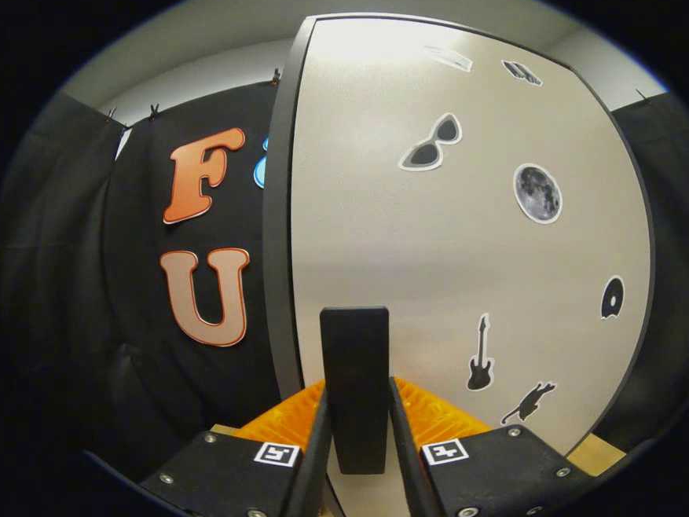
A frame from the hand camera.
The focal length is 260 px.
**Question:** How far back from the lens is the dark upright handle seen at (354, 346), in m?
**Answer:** ~0.115 meters

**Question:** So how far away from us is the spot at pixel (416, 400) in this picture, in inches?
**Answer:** ~4.1 inches

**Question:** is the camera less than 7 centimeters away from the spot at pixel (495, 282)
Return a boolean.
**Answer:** false

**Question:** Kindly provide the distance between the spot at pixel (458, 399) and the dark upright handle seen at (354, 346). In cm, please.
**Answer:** ~11.8 centimeters

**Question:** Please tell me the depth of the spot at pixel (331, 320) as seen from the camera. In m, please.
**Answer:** ~0.116 meters

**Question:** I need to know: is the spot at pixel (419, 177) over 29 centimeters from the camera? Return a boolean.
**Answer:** false

